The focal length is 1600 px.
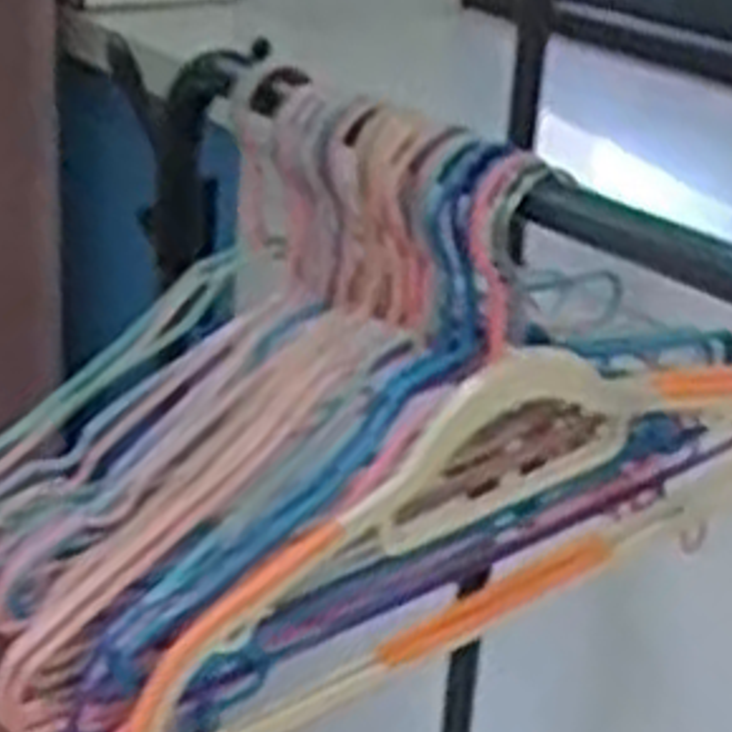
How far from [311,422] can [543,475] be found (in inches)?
4.43

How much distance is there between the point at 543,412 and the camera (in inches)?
28.22

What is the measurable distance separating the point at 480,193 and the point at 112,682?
25.3 centimetres

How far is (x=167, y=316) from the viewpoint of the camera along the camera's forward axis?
2.651ft

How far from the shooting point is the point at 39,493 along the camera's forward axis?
2.478ft

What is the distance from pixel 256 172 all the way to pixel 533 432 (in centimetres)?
21.2

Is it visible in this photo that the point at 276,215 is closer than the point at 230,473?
No

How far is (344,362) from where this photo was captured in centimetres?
74.0

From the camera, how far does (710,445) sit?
0.86 m

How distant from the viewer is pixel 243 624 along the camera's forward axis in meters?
0.64

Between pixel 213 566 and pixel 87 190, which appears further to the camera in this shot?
pixel 87 190

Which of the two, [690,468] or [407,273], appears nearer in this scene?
[407,273]

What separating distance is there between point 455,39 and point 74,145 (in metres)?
0.45

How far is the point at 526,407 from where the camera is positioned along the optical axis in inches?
27.82

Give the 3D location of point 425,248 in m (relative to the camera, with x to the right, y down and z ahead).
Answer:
(0.026, -0.051, 0.711)

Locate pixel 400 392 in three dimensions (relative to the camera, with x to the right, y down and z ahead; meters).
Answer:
(0.015, 0.012, 0.709)

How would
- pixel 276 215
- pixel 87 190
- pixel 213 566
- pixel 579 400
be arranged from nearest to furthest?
1. pixel 213 566
2. pixel 579 400
3. pixel 276 215
4. pixel 87 190

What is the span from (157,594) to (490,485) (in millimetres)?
159

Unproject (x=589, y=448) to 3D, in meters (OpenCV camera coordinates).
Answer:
(0.107, 0.039, 0.768)

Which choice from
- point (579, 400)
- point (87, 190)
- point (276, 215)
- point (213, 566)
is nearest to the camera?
point (213, 566)

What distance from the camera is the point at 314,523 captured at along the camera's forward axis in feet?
2.18

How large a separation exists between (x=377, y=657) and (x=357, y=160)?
22.3cm

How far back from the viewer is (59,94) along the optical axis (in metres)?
1.69
